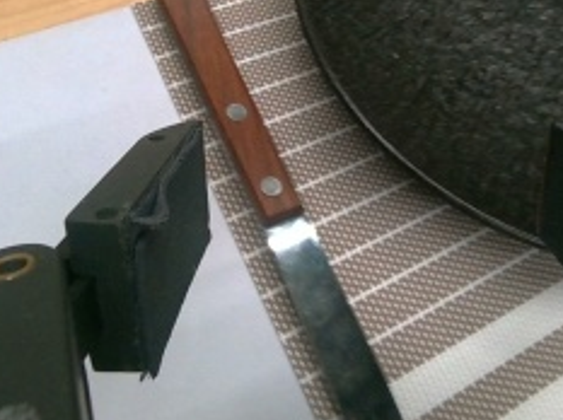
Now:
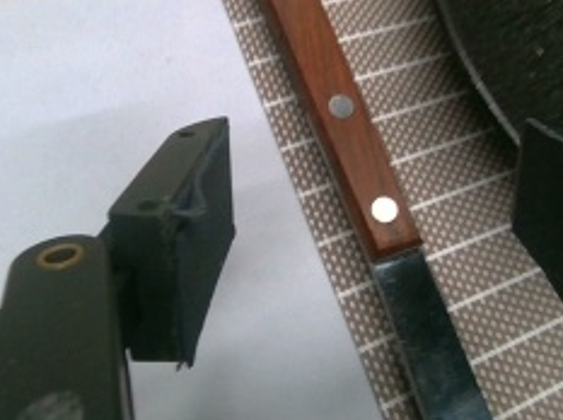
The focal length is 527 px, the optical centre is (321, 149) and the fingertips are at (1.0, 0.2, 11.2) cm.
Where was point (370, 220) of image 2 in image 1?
[261, 195]
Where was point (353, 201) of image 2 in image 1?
[248, 182]
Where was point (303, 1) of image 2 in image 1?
[206, 34]
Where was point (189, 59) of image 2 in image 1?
[120, 87]
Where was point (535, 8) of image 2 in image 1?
[393, 22]
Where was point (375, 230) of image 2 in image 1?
[265, 203]
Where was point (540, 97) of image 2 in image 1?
[393, 91]
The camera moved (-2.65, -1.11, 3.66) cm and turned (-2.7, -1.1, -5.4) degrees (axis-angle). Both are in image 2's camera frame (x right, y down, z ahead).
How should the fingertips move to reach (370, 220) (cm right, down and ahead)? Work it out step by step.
Same point in image 1: (261, 195)
Lens distortion: small
Corrected for the turn = (261, 195) rotated by (2.7, 1.1, 5.4) degrees = (268, 165)
Disparity in x = 268 - 370 = -102 px
Pixels from centre = 268 - 321 = -53 px
Depth = (focal length * move right - pixels from centre * move ahead) / disparity = (527 * (-2.65) - (-53) * 3.66) / (-102) = (-1396.55 - (-193.98)) / (-102) = -1202.57 / (-102) = 11.8 cm
Right of the camera = (x - centre x) * depth / focal length = (370 - 321) * 11.8 / 527 = 1.1 cm
Down from the camera = (y - centre y) * depth / focal length = (220 - 149) * 11.8 / 527 = 1.6 cm
Offset = (right, down, depth) - fingertips = (1.1, 1.6, 11.8) - (1.0, 0.2, 11.2) = (0.1, 1.4, 0.6) cm
Between the fingers? maybe
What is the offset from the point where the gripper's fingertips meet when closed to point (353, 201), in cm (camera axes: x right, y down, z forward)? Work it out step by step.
Same point in image 1: (248, 182)
Lens distortion: small
Corrected for the turn = (248, 182) rotated by (2.7, 1.1, 5.4) degrees = (257, 151)
Disparity in x = 257 - 353 = -96 px
Pixels from centre = 257 - 321 = -64 px
Depth = (focal length * move right - pixels from centre * move ahead) / disparity = (527 * (-2.65) - (-64) * 3.66) / (-96) = (-1396.55 - (-234.24)) / (-96) = -1162.31 / (-96) = 12.1 cm
Right of the camera = (x - centre x) * depth / focal length = (353 - 321) * 12.1 / 527 = 0.7 cm
Down from the camera = (y - centre y) * depth / focal length = (201 - 149) * 12.1 / 527 = 1.2 cm
Offset = (right, down, depth) - fingertips = (0.7, 1.2, 12.1) - (1.0, 0.2, 11.2) = (-0.3, 1.0, 0.9) cm
Between the fingers? maybe
